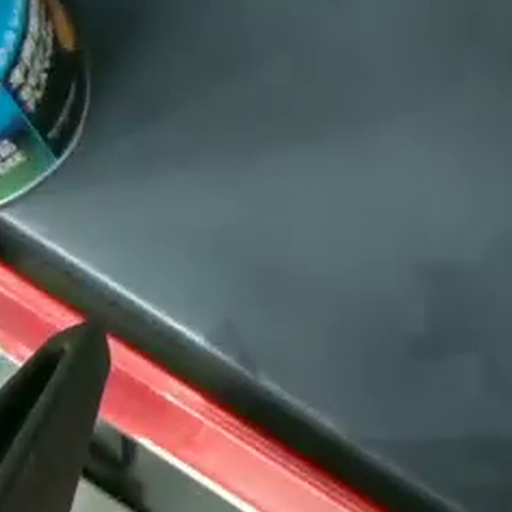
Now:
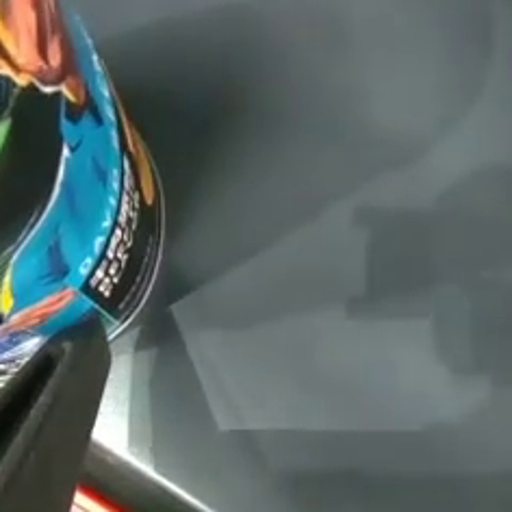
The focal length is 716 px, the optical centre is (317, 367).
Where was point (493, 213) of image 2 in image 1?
[325, 38]
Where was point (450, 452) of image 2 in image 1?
[283, 230]
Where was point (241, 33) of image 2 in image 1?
out of view
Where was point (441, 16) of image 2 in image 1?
out of view
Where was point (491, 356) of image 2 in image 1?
[321, 154]
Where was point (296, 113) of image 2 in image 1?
out of view
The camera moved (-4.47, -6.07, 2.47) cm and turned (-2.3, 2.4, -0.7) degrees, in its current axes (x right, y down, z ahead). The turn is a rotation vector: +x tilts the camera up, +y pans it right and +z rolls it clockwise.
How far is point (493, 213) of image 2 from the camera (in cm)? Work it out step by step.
Match in image 1: (325, 38)
Lens distortion: small
Without the rotation = (325, 38) rotated by (2.3, -2.4, 0.7) degrees = (299, 2)
Parallax in y = 2 - 213 = -211 px
Pixels from centre = 2 - 367 = -365 px
Depth = (focal length * move down - pixels from centre * move ahead) / parallax = (716 * (-6.07) - (-365) * 2.47) / (-211) = (-4346.12 - (-901.55)) / (-211) = -3444.57 / (-211) = 16.3 cm
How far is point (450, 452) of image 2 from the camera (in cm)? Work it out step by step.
Match in image 1: (283, 230)
Lens distortion: small
Without the rotation = (283, 230) rotated by (2.3, -2.4, 0.7) degrees = (254, 199)
Parallax in y = 199 - 452 = -253 px
Pixels from centre = 199 - 367 = -168 px
Depth = (focal length * move down - pixels from centre * move ahead) / parallax = (716 * (-6.07) - (-168) * 2.47) / (-253) = (-4346.12 - (-414.96)) / (-253) = -3931.16 / (-253) = 15.5 cm
